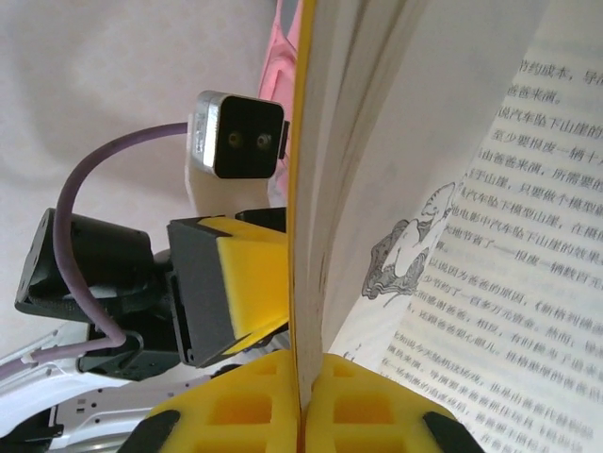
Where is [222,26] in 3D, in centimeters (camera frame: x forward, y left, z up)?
(77.0, 16.4, 42.3)

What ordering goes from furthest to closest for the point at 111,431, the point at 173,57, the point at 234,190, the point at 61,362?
the point at 173,57
the point at 111,431
the point at 61,362
the point at 234,190

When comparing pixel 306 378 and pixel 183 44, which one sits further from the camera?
pixel 183 44

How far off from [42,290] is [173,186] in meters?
0.604

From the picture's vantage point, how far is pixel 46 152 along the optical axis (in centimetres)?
66.5

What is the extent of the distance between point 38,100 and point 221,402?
779 mm

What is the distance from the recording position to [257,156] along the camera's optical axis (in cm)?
19.9

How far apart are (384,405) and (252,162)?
153mm

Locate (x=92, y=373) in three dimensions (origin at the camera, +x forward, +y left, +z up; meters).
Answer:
(0.277, 0.157, -0.108)

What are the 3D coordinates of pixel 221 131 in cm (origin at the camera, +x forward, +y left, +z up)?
(18.3, 3.9, 4.8)

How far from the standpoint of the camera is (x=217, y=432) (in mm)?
59

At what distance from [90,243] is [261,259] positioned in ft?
0.458

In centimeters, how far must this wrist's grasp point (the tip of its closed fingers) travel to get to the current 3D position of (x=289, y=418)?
3.1

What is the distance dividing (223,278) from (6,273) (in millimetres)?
743

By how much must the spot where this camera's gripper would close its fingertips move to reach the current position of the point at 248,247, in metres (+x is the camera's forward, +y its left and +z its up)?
(0.026, 0.018, 0.030)

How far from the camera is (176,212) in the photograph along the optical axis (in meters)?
0.787

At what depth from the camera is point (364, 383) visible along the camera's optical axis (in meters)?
0.073

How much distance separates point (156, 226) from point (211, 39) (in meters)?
0.405

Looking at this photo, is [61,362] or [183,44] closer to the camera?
[61,362]

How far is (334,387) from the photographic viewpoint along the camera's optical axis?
0.072 m

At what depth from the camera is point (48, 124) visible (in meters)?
0.661

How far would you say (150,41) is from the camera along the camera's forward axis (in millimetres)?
714

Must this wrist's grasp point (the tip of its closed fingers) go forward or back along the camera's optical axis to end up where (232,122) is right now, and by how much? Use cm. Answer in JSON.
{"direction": "forward", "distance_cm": 9.2}

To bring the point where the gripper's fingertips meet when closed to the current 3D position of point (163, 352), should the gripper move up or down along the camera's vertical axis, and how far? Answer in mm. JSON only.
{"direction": "down", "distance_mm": 51}

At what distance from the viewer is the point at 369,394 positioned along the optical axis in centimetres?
7.1

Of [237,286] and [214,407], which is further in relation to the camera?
[237,286]

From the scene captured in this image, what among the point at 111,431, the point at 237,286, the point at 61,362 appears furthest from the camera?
the point at 111,431
